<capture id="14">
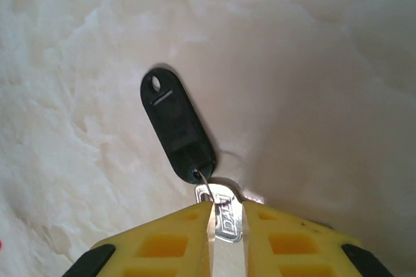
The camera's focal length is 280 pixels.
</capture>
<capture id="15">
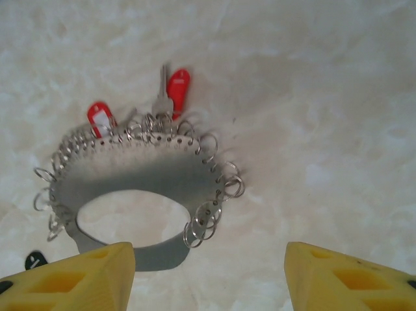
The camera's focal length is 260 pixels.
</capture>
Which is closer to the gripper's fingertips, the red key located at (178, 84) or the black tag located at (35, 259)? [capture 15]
The red key
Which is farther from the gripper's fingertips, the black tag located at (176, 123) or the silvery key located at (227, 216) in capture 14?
The black tag
